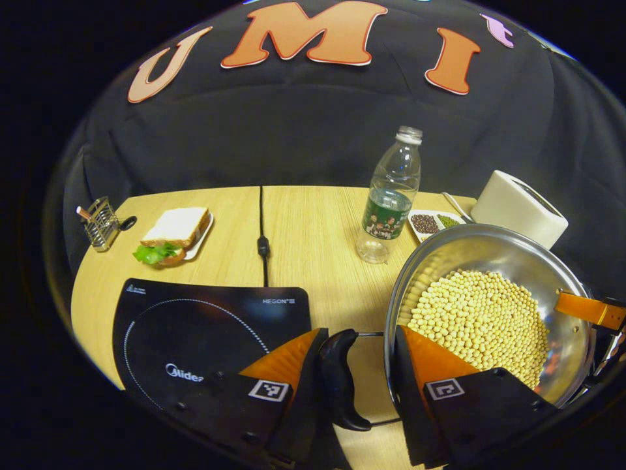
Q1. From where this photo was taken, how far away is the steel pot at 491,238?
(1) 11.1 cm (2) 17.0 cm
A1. 2

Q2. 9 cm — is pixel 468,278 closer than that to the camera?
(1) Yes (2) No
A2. 2

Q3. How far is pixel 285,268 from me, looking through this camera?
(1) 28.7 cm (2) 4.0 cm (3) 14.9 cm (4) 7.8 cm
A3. 1

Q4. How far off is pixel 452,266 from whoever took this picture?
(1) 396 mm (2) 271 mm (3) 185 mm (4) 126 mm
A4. 3

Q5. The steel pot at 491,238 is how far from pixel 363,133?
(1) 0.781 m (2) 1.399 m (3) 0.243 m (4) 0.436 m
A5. 4

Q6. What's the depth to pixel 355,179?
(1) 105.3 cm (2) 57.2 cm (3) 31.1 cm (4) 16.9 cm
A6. 2

